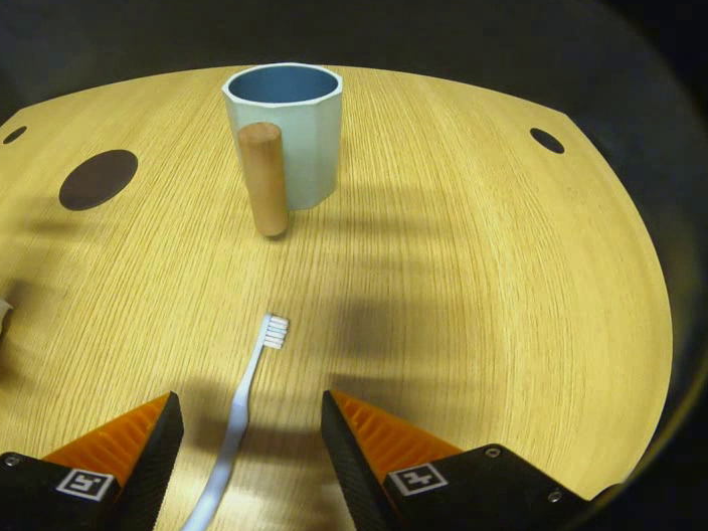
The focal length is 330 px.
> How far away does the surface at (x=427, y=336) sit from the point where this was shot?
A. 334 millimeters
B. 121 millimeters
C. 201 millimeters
C
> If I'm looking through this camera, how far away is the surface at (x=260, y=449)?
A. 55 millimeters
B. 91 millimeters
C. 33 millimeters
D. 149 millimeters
D
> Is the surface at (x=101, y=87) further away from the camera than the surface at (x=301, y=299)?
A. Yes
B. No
A
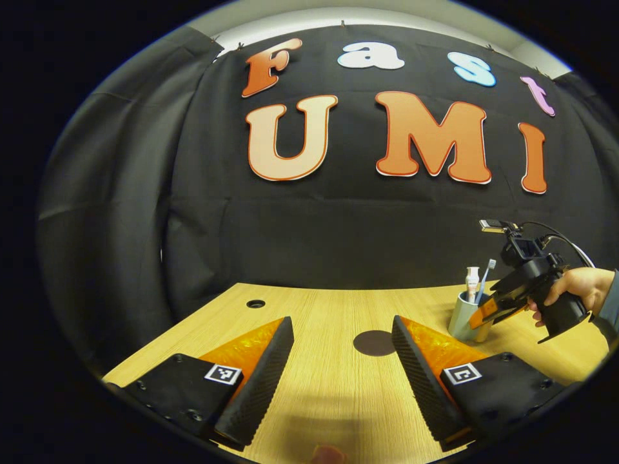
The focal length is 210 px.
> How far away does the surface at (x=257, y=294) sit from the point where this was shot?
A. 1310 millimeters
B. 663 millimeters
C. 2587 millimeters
B
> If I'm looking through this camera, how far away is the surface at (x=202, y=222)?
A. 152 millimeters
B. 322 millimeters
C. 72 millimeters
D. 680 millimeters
D
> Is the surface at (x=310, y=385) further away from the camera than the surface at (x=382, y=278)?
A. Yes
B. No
B
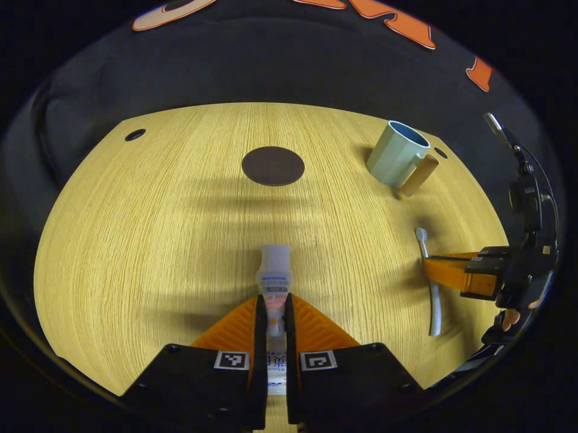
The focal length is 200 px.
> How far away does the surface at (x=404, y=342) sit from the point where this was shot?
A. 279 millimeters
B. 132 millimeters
B
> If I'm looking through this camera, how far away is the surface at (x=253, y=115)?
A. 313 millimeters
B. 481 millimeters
A
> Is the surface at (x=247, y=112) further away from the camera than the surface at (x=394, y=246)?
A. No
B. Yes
B
